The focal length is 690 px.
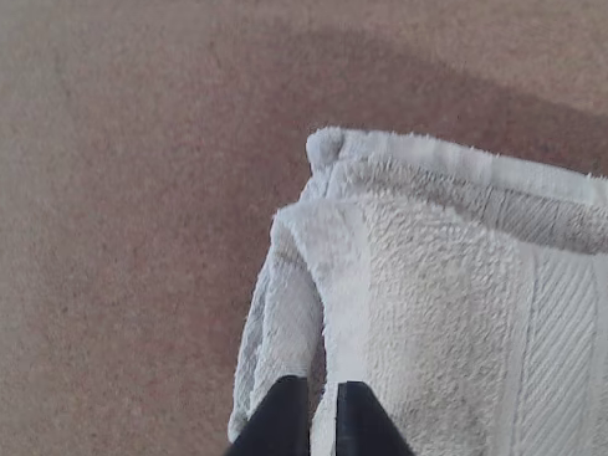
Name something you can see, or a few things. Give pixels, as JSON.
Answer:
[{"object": "towel", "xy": [450, 321]}]

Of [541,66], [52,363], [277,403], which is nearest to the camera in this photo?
[277,403]

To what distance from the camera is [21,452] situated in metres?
0.262

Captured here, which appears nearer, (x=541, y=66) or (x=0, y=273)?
(x=541, y=66)

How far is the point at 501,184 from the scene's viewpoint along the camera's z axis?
19.9 cm

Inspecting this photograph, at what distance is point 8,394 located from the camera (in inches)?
10.64

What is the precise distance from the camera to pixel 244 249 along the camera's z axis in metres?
0.249

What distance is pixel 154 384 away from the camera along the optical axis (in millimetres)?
249

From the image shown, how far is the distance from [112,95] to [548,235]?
0.192 m

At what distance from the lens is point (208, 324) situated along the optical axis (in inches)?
9.74

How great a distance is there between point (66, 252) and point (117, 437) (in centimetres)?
8.1

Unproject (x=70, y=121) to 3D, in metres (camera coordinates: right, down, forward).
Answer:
(-0.107, -0.049, 0.291)

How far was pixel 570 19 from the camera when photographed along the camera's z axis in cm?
22.8

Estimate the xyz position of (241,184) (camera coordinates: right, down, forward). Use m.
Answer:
(-0.023, -0.016, 0.255)

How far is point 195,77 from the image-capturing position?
10.73 inches

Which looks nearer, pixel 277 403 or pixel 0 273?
pixel 277 403

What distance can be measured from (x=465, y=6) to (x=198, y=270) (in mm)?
142

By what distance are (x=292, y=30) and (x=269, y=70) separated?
0.75 inches
